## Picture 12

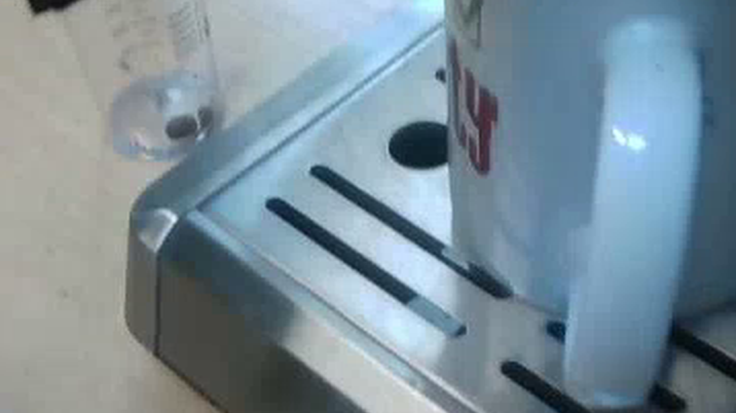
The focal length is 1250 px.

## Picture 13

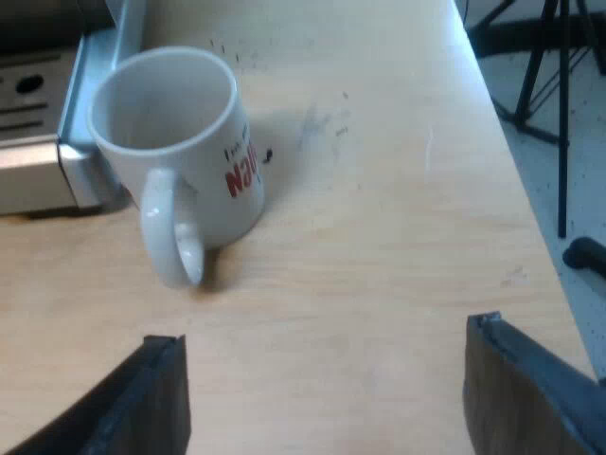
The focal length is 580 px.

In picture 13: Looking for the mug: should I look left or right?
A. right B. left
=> B. left
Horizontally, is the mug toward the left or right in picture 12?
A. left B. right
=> B. right
